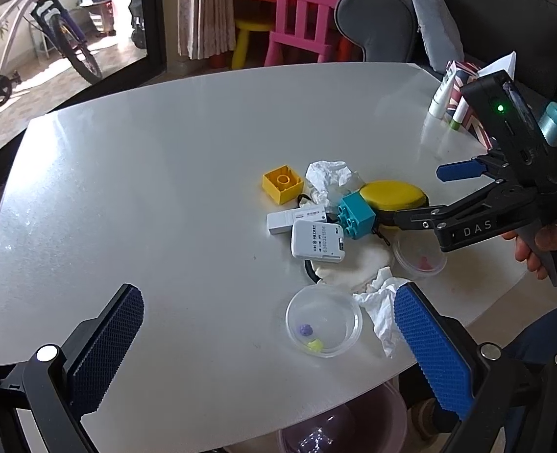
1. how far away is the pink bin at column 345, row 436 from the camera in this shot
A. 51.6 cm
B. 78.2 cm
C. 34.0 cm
A.
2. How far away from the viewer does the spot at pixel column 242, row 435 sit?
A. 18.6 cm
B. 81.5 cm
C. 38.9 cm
A.
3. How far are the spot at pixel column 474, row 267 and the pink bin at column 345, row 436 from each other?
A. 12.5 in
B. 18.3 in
B.
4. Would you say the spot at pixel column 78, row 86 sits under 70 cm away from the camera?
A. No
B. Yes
A.
